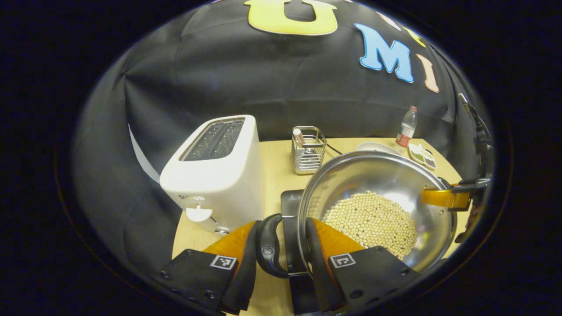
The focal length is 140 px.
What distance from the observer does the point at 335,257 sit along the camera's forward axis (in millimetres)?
62

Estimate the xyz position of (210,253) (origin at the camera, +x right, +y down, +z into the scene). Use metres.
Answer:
(-0.051, 0.077, 0.070)

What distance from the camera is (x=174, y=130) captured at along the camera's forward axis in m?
0.423

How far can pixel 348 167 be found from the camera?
212mm

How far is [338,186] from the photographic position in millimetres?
214

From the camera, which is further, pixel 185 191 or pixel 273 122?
pixel 273 122

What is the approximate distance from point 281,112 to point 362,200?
0.397m

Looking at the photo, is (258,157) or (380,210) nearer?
(380,210)

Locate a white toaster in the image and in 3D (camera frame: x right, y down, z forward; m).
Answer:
(215, 171), at (-0.076, 0.016, 0.150)

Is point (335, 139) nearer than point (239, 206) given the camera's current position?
No

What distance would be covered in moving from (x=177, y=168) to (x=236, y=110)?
1.129 feet

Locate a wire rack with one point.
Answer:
(308, 151)

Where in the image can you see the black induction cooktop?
(291, 202)

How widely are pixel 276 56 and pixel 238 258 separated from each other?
19.76 inches

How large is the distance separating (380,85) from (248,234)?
679 millimetres

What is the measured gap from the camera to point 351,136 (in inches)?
22.06

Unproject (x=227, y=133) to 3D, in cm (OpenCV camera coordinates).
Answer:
(-10.1, -5.6, 24.7)

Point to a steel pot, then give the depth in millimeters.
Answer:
(377, 175), 218 millimeters

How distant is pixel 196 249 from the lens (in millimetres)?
195

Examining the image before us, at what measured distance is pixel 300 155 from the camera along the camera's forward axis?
0.376 m

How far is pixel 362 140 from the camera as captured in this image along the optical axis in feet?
1.746
